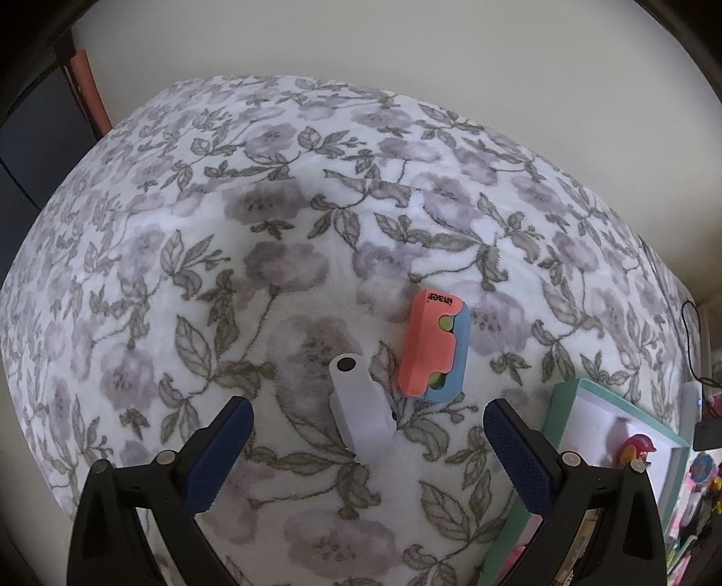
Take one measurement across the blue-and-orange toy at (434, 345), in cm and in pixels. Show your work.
Physical span ≈ 4.1 cm
Edges: (404, 340), (467, 352)
Span in pixels = √((467 − 404)² + (352 − 340)²) = 64 px
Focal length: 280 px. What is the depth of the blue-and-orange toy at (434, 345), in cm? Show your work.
Depth = focal length × physical span / span in pixels = 280 × 4.1 / 64 = 17.9 cm
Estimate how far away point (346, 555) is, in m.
0.132
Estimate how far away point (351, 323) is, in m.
0.187
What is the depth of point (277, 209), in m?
0.211
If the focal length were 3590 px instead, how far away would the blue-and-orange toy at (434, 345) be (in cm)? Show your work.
Depth = focal length × physical span / span in pixels = 3590 × 4.1 / 64 = 230.0 cm
